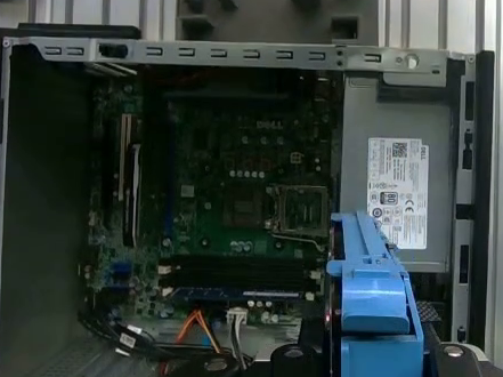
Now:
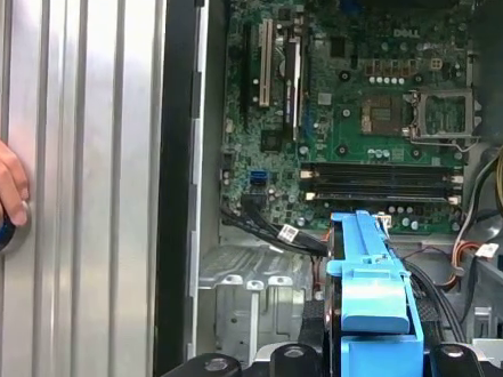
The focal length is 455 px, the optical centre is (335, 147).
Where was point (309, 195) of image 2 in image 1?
[166, 291]
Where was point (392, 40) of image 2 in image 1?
[254, 132]
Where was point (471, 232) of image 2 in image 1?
hidden
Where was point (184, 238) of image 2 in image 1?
out of view
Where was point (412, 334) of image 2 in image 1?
on the gripper
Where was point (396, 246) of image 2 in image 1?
[259, 336]
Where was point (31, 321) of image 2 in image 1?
out of view
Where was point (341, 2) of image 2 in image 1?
hidden
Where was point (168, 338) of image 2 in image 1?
out of view
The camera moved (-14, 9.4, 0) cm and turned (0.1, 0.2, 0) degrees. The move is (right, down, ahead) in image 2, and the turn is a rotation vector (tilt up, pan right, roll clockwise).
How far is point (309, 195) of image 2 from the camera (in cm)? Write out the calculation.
In image 1: (166, 291)
Lens distortion: small
With the camera's turn undone = (166, 291) rotated by (-0.1, -0.2, 0) degrees = (164, 292)
Parallax in x = 164 - 309 = -145 px
Pixels from centre = 164 - 335 = -171 px
Depth = (focal length * move right - pixels from centre * move ahead) / parallax = (455 * (-14) - (-171) * 0) / (-145) = (-6370 - 0) / (-145) = -6370 / (-145) = 43.9 cm
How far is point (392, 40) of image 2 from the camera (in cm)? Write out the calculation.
In image 1: (254, 132)
Lens distortion: small
With the camera's turn undone = (254, 132) rotated by (-0.1, -0.2, 0) degrees = (252, 133)
Parallax in x = 252 - 392 = -140 px
Pixels from centre = 252 - 335 = -83 px
Depth = (focal length * move right - pixels from centre * move ahead) / parallax = (455 * (-14) - (-83) * 0) / (-140) = (-6370 - 0) / (-140) = -6370 / (-140) = 45.5 cm
